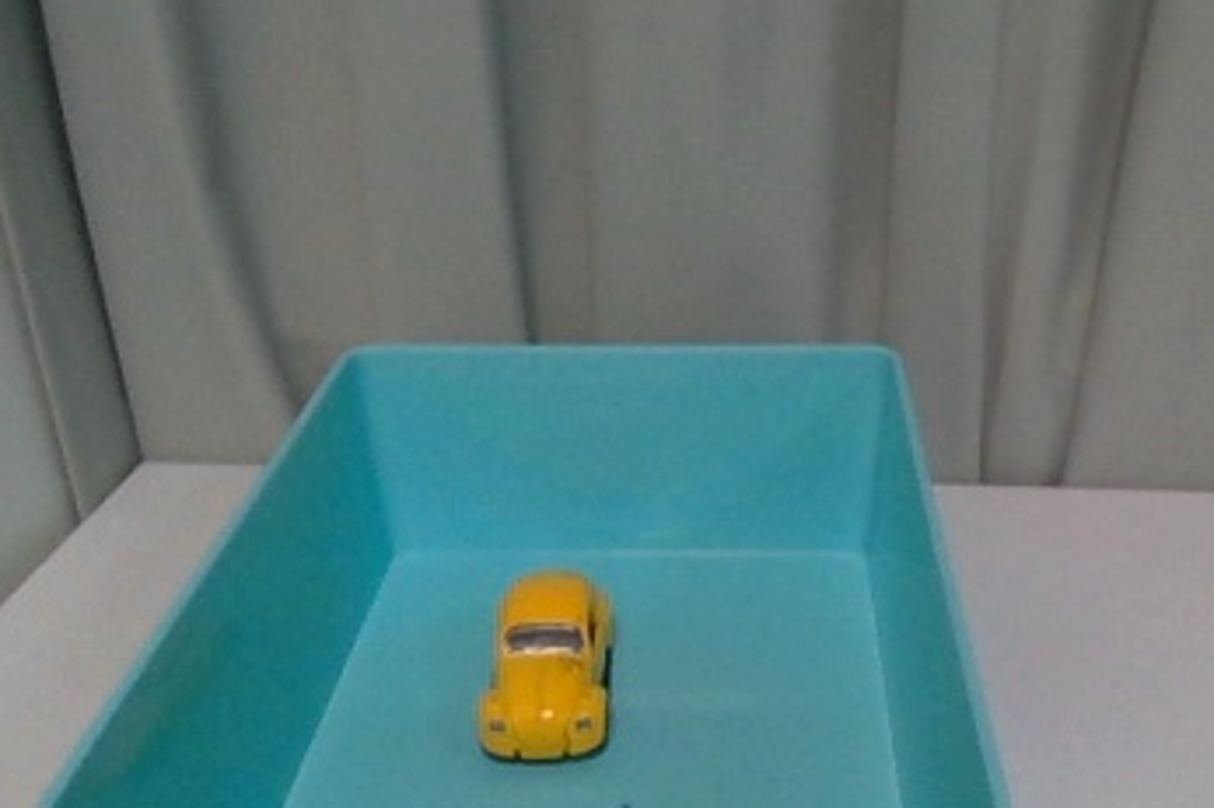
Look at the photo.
> Which way, left or right, should the toy be dragged across the image to reach the teal bin at (806, 599)?
Right
> Is the toy too wide relative to a 2.1 cm gripper opening? (yes/no)
Yes
